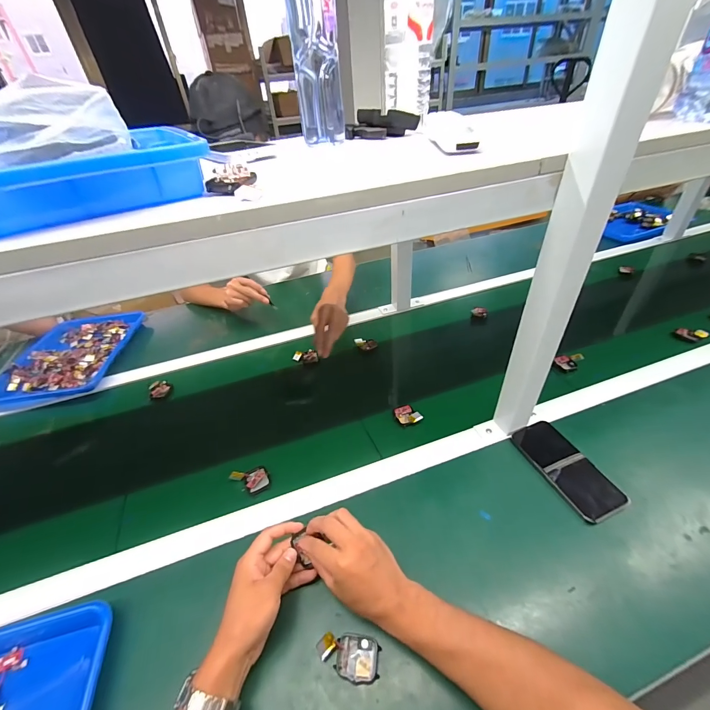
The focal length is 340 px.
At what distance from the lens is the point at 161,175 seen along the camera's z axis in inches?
11.30

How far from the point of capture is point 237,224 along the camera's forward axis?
0.278 m

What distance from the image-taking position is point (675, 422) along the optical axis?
1.944ft

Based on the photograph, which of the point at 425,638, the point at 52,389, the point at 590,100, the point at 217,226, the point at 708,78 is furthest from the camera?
the point at 52,389

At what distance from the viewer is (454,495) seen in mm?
492

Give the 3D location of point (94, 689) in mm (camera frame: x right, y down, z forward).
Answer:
(-268, 344, 346)

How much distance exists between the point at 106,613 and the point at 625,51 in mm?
757

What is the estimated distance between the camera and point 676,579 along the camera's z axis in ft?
1.309

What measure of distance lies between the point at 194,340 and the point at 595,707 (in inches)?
35.13

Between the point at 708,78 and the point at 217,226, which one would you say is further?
the point at 708,78

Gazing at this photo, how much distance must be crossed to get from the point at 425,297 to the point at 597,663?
739mm

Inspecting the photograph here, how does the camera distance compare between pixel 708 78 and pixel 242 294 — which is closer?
pixel 708 78

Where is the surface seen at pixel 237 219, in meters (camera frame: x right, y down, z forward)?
(-0.096, -0.111, 0.276)

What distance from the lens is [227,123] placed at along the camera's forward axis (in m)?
0.730

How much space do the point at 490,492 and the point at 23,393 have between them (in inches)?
37.79

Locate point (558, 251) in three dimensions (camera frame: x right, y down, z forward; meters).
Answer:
(0.230, -0.117, 0.380)

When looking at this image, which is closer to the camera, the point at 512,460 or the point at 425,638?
the point at 425,638

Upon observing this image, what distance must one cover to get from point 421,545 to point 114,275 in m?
0.464

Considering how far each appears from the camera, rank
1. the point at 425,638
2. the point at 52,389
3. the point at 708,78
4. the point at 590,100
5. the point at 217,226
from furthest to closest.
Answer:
the point at 52,389, the point at 708,78, the point at 425,638, the point at 590,100, the point at 217,226

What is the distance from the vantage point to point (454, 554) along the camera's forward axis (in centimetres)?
44.1

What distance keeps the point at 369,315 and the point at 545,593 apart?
0.662 metres

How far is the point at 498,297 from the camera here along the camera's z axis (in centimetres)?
81.9

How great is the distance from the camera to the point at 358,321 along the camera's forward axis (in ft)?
2.999
